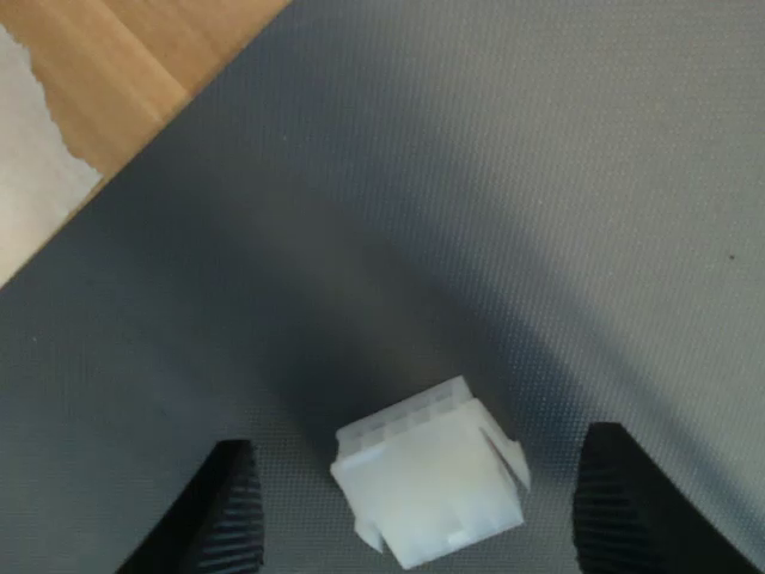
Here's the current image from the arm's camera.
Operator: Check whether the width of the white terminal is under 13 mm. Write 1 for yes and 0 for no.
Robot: 0
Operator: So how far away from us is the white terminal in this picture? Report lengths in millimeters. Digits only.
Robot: 117
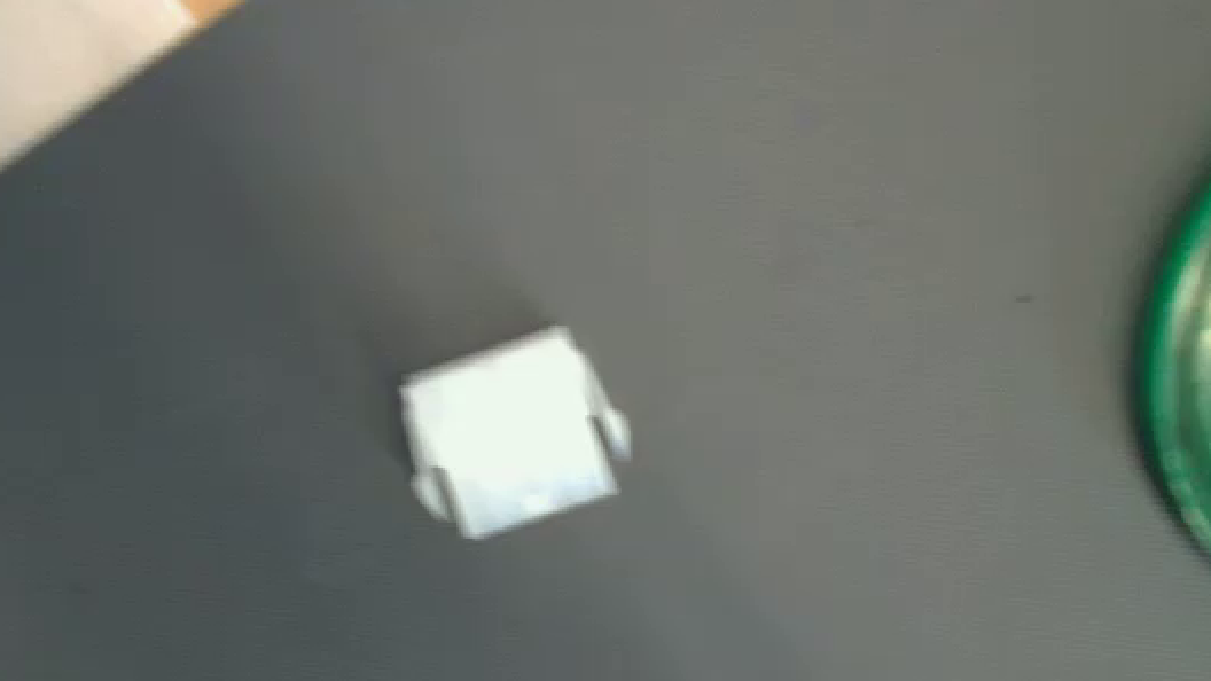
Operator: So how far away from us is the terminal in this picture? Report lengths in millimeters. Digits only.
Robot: 198
